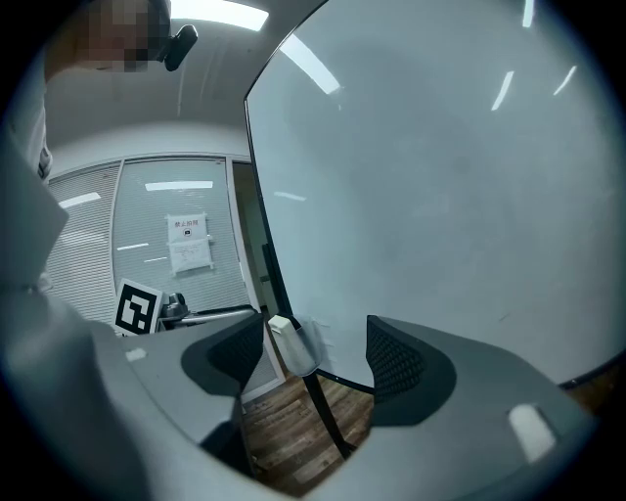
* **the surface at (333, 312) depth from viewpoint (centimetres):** 23.3
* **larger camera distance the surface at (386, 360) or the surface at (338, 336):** surface at (338, 336)
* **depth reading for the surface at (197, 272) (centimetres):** 100.0
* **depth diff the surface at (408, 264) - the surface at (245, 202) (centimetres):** -128.2
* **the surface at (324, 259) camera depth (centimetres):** 22.9
